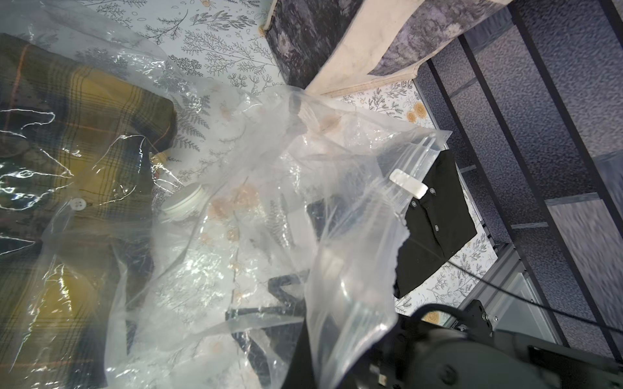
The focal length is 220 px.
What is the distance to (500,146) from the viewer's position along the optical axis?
520 millimetres

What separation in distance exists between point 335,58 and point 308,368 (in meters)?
0.356

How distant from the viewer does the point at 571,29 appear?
37.7 cm

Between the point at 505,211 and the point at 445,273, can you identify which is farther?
the point at 505,211

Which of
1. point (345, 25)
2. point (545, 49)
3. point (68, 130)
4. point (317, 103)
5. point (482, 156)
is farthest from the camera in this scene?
point (482, 156)

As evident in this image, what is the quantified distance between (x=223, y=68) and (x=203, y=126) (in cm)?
10.7

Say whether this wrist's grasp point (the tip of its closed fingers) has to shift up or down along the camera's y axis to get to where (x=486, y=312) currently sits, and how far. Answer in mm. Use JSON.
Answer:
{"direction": "down", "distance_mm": 199}

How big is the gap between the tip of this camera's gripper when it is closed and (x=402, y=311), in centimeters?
38.2

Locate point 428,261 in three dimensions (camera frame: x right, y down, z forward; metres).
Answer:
(0.222, 0.126, 0.428)

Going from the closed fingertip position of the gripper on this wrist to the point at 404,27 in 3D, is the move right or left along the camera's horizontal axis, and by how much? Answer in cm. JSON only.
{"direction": "right", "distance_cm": 13.0}

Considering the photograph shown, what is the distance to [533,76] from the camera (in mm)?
434

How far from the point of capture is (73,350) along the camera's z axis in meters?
0.197

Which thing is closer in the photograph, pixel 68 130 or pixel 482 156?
pixel 68 130

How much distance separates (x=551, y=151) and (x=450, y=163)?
0.611ft

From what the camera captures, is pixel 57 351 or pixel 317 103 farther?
pixel 317 103

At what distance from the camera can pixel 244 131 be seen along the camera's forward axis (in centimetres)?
35.5

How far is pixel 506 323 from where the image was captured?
501 mm

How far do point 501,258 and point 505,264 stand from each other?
0.017 metres

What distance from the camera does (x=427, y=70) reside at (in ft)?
1.945

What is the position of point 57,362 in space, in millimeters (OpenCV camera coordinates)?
(-223, 137, 189)

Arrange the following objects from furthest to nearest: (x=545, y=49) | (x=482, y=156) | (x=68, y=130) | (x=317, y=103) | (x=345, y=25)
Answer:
(x=482, y=156) > (x=545, y=49) > (x=317, y=103) > (x=345, y=25) > (x=68, y=130)

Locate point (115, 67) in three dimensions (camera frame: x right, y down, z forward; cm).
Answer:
(-27.7, -16.4, 30.4)

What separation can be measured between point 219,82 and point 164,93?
8.2cm

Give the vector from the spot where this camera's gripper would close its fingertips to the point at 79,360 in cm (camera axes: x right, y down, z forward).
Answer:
(-21.6, 9.4, 10.4)

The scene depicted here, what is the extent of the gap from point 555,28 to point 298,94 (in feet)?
1.561

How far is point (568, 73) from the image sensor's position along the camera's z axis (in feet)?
1.298

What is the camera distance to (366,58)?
0.346 metres
